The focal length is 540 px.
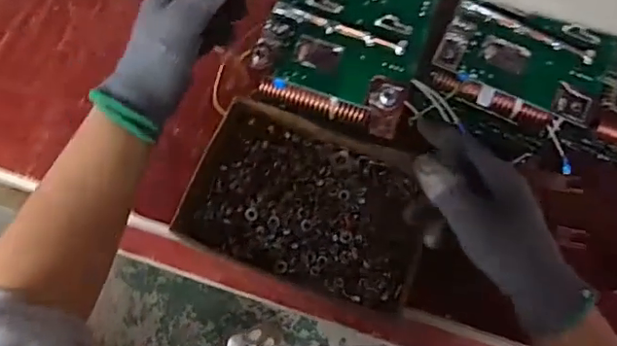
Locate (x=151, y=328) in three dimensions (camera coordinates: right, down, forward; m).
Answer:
(-0.406, 0.403, 1.406)

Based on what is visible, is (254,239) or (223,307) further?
(223,307)

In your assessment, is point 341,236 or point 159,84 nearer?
point 159,84

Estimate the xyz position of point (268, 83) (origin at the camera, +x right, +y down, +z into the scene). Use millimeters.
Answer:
(-32, -70, 425)

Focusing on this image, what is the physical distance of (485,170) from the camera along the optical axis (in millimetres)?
391

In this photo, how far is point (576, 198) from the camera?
1.739 ft

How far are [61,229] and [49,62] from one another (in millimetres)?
258

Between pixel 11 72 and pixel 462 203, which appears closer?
pixel 462 203

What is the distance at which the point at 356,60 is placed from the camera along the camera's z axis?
1.394ft

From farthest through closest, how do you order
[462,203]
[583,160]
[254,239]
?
[583,160] > [254,239] > [462,203]

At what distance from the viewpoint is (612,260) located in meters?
0.510

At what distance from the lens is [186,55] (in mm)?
399

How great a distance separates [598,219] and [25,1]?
639mm

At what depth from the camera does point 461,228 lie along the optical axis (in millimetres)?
380

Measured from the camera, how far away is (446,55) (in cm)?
42.8

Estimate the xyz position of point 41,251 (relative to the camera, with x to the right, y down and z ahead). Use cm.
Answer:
(-19.0, 5.6, 38.8)

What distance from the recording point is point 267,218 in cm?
49.5

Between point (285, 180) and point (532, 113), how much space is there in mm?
221

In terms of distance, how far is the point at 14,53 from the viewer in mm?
580

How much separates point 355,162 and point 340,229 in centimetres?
6.6

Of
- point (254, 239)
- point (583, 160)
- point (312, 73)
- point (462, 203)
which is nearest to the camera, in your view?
point (462, 203)

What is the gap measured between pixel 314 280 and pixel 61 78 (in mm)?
339

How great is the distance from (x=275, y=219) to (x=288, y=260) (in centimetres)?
4.0
